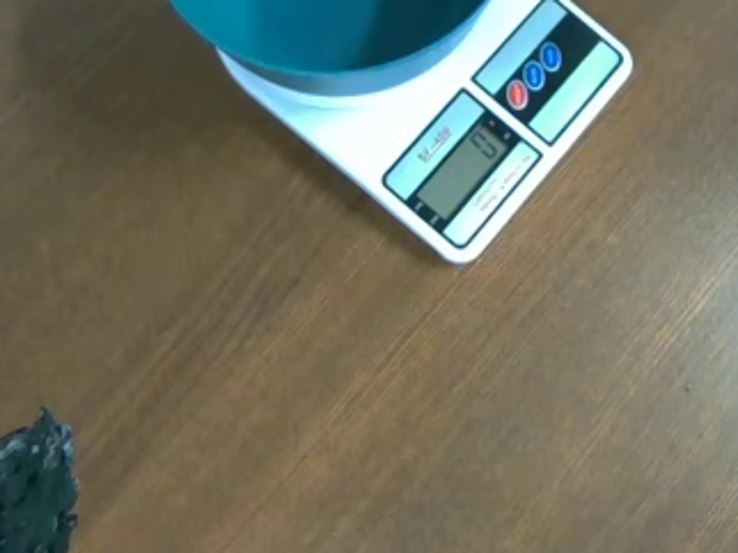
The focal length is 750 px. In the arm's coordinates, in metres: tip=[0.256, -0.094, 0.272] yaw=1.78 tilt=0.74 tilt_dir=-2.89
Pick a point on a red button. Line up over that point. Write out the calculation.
Red button: at (516, 95)
Spot straight below the gripper: (445, 444)
Error right in the picture: about 0.037 m
Error up in the picture: about 0.178 m
Picture right, in the arm's axes = (cos(yaw), sin(yaw)) = (cos(1.78), sin(1.78)) = (-0.208, 0.978)
Picture up, in the arm's axes = (-sin(yaw), cos(yaw)) = (-0.978, -0.208)
Move = error right * picture right + error up * picture up = 0.037 * (-0.208, 0.978) + 0.178 * (-0.978, -0.208) = (-0.182, -0.001) m
Target = tip + move = (0.256, -0.094) + (-0.182, -0.001) = (0.074, -0.095) m
Distance to move = sqrt((-0.182)^2 + (-0.001)^2) = 0.182 m
Lined up already (within 0.02 m)? 0.182 >= 0.02, so no
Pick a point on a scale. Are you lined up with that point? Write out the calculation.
Scale: at (452, 141)
Spot straight below the gripper: (445, 444)
Error right in the picture: about 0.002 m
Error up in the picture: about 0.151 m
Picture right, in the arm's axes = (cos(yaw), sin(yaw)) = (cos(1.78), sin(1.78)) = (-0.208, 0.978)
Picture up, in the arm's axes = (-sin(yaw), cos(yaw)) = (-0.978, -0.208)
Move = error right * picture right + error up * picture up = 0.002 * (-0.208, 0.978) + 0.151 * (-0.978, -0.208) = (-0.148, -0.029) m
Target = tip + move = (0.256, -0.094) + (-0.148, -0.029) = (0.108, -0.123) m
Distance to move = sqrt((-0.148)^2 + (-0.029)^2) = 0.151 m
Lined up (within 0.02 m)? 0.151 >= 0.02, so no
